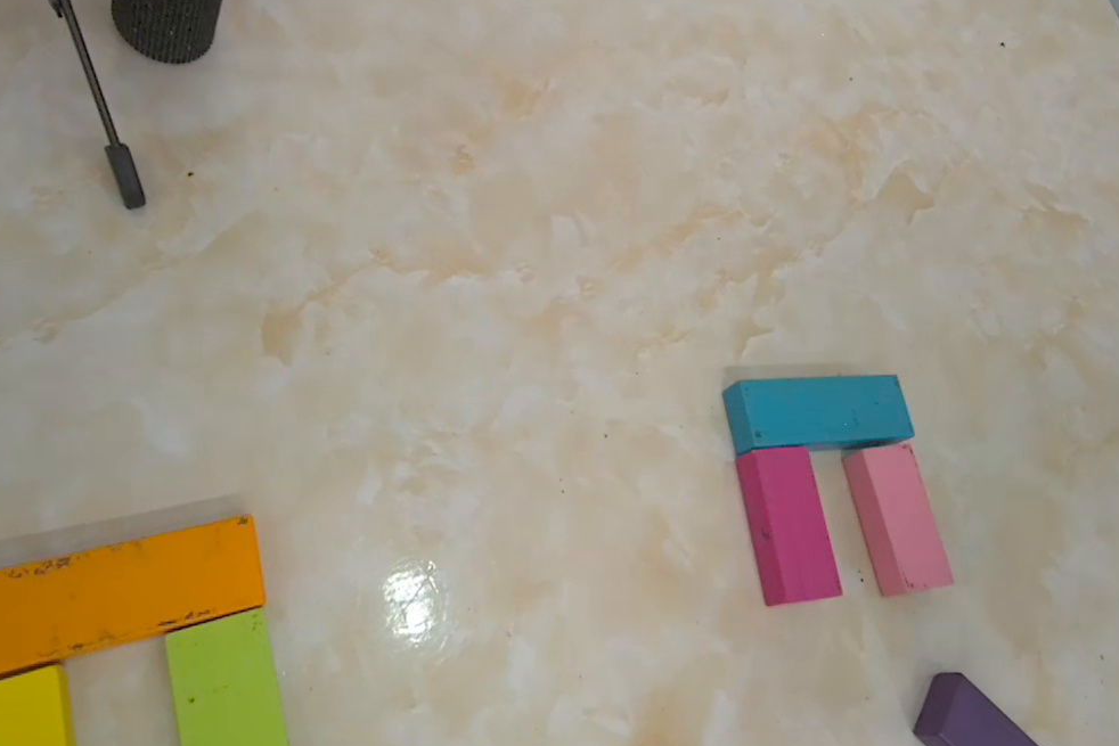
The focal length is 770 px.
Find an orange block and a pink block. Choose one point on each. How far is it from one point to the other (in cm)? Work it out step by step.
Orange block: at (26, 615), depth ≈ 22.5 cm
Pink block: at (794, 549), depth ≈ 31.5 cm
Offset in the image plane ≈ 25.8 cm
Depth offset = 31.5 - 22.5 = 9.0 cm
Total distance = √(offset in the image plane² + depth offset²) = √(25.8² + 9.0²) = 27.3 cm
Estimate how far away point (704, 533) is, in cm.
32.1
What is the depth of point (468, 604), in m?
0.281
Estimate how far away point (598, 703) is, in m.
0.284
